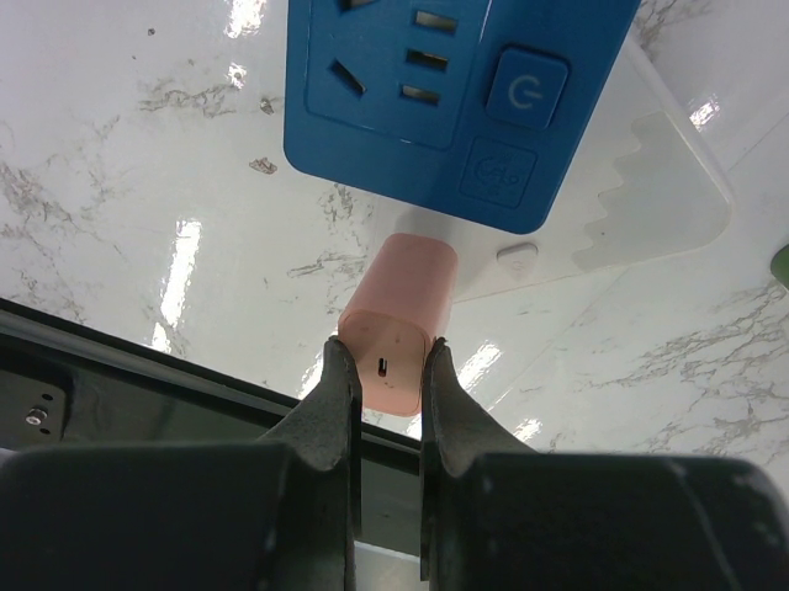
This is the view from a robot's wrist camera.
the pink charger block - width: 0.027 metres
